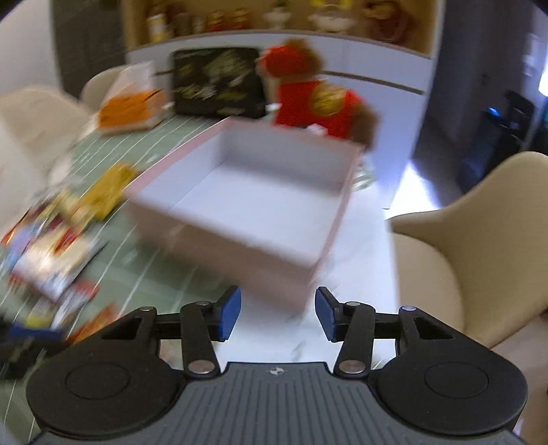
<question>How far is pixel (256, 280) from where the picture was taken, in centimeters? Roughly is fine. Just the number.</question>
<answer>21</answer>
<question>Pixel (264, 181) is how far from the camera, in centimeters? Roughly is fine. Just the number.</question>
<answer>34</answer>
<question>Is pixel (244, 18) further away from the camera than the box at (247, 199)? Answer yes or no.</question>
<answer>yes</answer>
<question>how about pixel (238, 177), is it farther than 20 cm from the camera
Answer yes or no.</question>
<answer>yes</answer>
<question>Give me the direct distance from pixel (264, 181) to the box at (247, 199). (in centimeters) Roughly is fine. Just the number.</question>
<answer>4</answer>
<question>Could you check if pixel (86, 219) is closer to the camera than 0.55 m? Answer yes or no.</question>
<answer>yes</answer>
